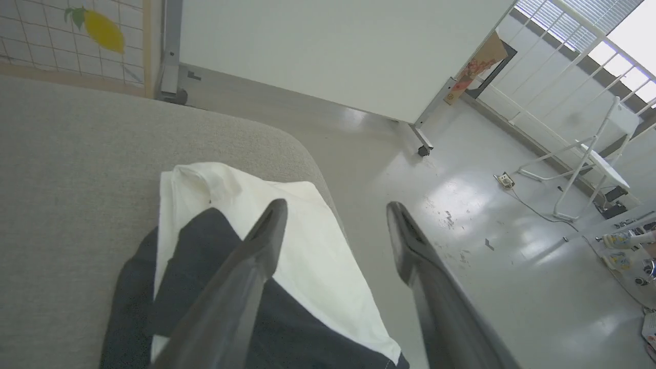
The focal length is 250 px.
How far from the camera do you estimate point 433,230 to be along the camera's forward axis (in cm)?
101.3

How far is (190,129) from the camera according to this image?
299 millimetres

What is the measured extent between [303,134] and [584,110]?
3123mm

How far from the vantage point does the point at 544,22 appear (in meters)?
2.439

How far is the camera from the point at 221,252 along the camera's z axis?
17.3 cm

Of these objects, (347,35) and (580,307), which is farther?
(580,307)

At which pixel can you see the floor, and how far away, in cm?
(460, 231), 109.0 cm

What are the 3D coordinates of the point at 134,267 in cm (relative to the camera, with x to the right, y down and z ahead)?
(-13.0, 5.7, 16.7)

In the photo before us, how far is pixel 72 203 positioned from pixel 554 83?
367.1 centimetres

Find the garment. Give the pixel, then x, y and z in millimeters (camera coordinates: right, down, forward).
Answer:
[308,246], at (-17, 57, 228)

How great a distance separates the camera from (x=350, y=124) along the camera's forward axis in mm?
1323

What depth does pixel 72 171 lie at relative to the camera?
200 mm

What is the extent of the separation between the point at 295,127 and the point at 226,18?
1.481ft

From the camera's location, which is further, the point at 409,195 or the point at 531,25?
the point at 531,25

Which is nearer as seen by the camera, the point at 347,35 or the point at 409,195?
the point at 347,35

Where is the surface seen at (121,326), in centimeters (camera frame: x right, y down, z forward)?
(-12.3, 8.6, 14.6)

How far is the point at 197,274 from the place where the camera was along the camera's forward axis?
0.160 metres

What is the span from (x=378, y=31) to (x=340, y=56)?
17.3 cm

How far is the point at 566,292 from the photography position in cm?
110.0
